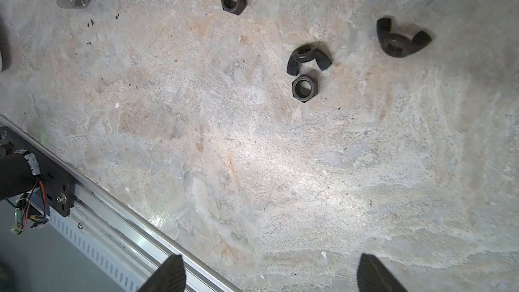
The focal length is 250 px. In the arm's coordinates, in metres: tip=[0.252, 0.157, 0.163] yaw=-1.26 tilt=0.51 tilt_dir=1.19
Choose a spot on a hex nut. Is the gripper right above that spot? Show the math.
Hex nut: at (233, 0)
Where the gripper would land: (333, 159)
Offset right in the image ≈ -0.097 m
Offset up in the image ≈ 0.139 m
Image right, in the arm's axes = (cos(yaw), sin(yaw)) = (cos(-1.26), sin(-1.26)) = (0.306, -0.952)
Image up, in the arm's axes = (-sin(yaw), cos(yaw)) = (0.952, 0.306)
Move = offset right × image right + offset up × image up = -0.097 × (0.306, -0.952) + 0.139 × (0.952, 0.306) = (0.103, 0.135) m
New position = tip + move = (0.252, 0.157) + (0.103, 0.135) = (0.355, 0.292) m
Distance to move = √(0.103² + 0.135²) = 0.170 m
Lined up (within 0.02 m)? 0.170 ≥ 0.02, so no
